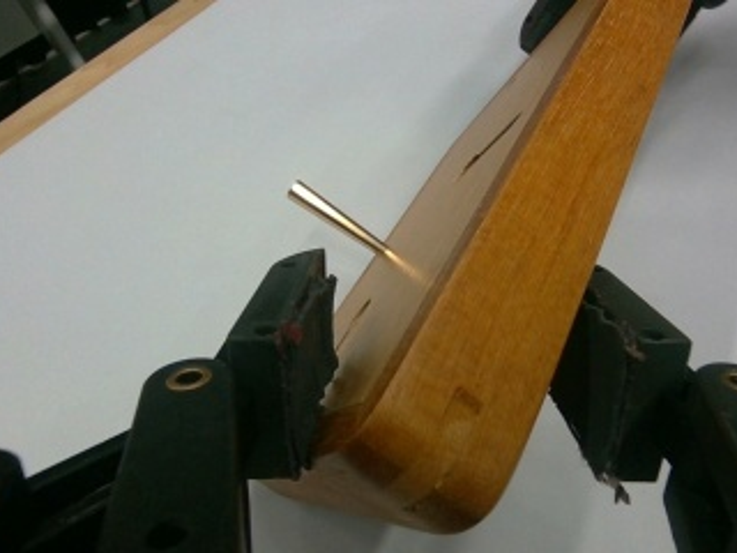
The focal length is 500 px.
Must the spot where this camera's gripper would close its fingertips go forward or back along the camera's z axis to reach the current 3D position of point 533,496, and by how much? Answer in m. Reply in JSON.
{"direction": "forward", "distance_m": 0.036}

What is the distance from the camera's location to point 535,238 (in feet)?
0.257

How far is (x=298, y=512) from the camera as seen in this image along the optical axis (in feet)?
0.519

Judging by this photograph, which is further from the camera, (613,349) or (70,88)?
(70,88)

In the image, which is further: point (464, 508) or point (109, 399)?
point (109, 399)

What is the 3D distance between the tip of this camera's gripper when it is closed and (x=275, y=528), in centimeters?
9.9

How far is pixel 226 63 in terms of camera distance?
360mm

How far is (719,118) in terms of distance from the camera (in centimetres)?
23.3

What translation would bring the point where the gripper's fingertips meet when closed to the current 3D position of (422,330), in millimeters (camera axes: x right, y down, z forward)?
(-7, 5, -42)

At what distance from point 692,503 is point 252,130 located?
0.285m

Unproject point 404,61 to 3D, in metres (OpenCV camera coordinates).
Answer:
(0.023, -0.138, 0.320)

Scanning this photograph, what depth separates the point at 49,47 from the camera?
5.390 ft

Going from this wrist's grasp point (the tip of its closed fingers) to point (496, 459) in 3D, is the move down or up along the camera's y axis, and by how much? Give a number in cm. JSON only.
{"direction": "down", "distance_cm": 2.2}

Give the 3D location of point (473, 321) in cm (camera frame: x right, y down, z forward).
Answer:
(1.5, 0.6, 7.1)

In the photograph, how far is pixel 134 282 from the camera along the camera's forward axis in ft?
0.777

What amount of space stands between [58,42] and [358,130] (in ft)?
5.916

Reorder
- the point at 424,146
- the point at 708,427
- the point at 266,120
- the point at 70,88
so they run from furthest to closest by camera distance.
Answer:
the point at 70,88, the point at 266,120, the point at 424,146, the point at 708,427

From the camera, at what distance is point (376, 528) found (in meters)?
0.150

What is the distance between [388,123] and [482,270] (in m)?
0.222

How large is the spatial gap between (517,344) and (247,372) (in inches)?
1.55

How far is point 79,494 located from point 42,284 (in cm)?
22.1

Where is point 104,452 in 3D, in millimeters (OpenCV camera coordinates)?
(-34, 23, 66)

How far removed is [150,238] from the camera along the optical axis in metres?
0.255

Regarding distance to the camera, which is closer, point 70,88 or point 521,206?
point 521,206

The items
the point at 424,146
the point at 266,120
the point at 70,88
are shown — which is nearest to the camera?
the point at 424,146

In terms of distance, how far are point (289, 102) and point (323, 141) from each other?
0.170ft

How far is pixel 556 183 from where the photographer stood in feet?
0.270
